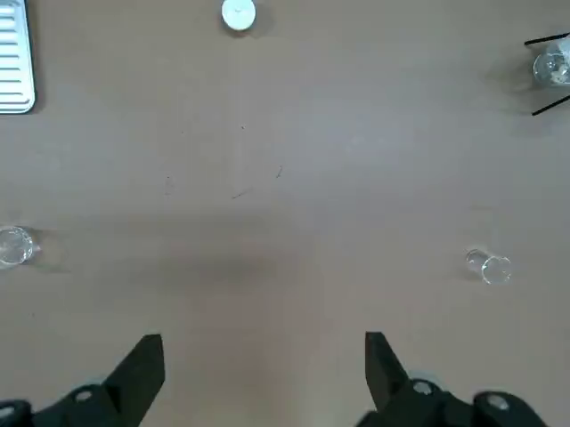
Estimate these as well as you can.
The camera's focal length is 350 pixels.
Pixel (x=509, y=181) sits 599 millimetres from the camera.
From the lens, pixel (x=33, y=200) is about 606 millimetres away.
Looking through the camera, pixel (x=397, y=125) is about 588 millimetres away.
